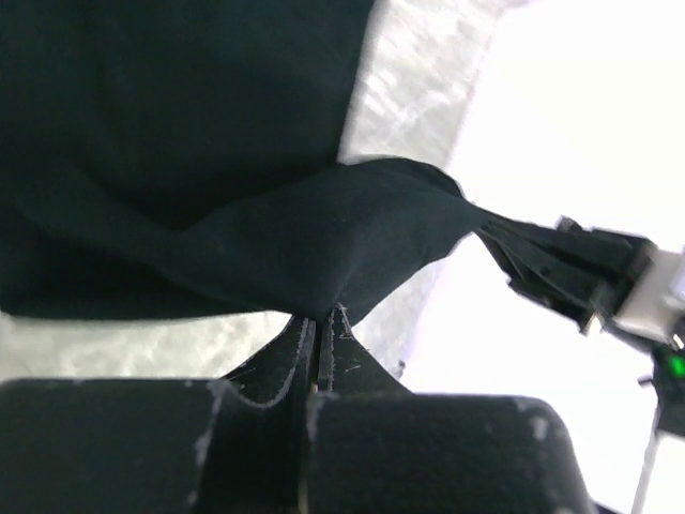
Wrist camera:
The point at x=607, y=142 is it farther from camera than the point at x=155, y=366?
Yep.
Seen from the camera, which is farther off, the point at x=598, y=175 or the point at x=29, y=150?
The point at x=598, y=175.
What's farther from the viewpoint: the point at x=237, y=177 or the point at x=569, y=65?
The point at x=569, y=65.
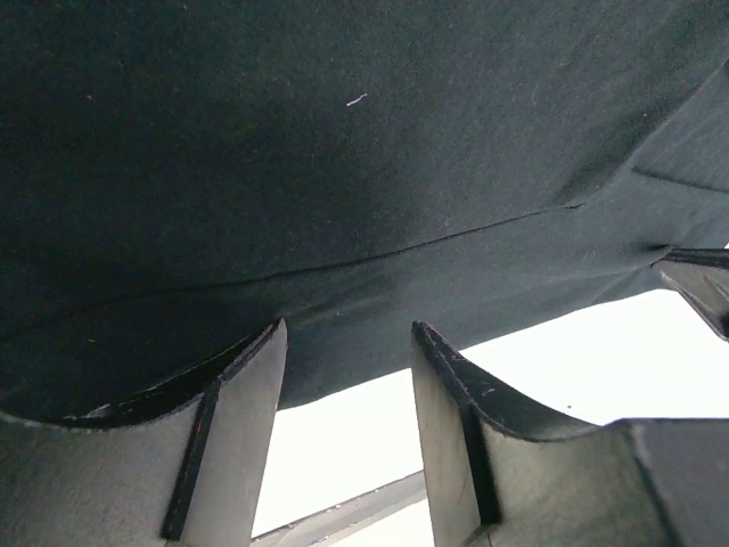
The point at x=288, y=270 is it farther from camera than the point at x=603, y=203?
Nope.
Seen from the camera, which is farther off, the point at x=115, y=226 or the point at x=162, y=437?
The point at x=115, y=226.
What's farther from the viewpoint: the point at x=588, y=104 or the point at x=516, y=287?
The point at x=516, y=287.
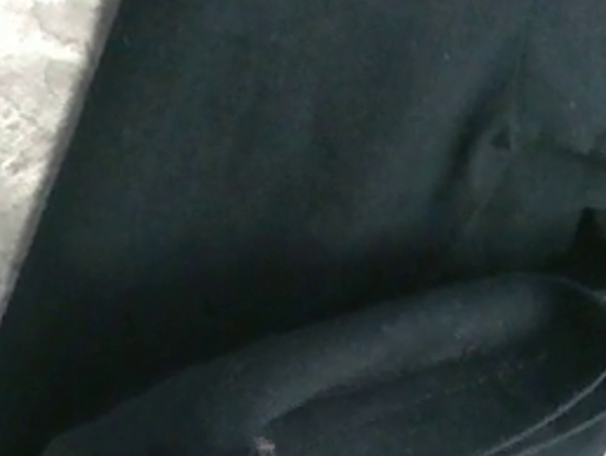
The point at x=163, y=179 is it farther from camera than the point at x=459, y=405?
Nope.
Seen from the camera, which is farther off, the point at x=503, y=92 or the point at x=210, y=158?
The point at x=503, y=92.
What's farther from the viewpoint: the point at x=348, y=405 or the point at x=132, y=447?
The point at x=348, y=405.
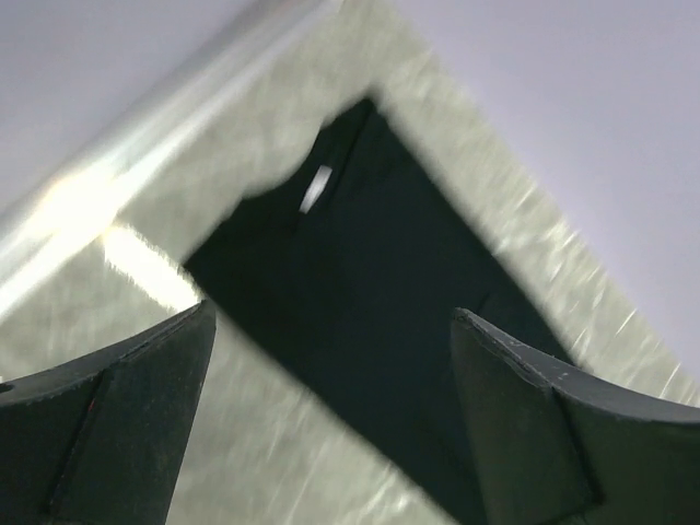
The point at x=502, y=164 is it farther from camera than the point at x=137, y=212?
Yep.
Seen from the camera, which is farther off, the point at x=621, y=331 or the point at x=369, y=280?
The point at x=621, y=331.
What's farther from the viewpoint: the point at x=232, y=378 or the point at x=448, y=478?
The point at x=448, y=478.
